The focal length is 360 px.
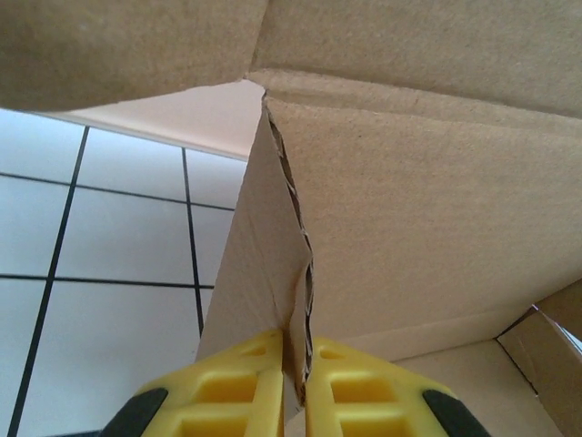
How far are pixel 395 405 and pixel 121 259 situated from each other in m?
0.259

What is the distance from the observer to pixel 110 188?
32.3 centimetres

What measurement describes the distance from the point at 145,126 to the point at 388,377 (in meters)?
0.419

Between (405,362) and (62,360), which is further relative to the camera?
(405,362)

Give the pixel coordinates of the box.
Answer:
(410, 182)

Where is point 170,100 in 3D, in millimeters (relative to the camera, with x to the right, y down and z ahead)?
(-137, -139, 415)

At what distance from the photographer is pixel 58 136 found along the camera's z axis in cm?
34.4

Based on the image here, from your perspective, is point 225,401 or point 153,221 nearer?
point 225,401

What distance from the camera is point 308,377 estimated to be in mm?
72

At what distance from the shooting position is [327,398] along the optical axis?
6.2 centimetres

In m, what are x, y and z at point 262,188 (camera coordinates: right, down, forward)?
(-0.007, -0.008, 0.092)

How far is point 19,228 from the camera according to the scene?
0.842ft

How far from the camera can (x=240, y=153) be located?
47.4cm

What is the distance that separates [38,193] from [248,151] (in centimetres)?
25.5

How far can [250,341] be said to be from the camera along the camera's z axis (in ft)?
0.277

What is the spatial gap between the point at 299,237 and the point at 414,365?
0.899 feet

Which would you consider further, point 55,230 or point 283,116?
point 55,230

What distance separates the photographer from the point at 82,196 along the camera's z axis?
0.995ft
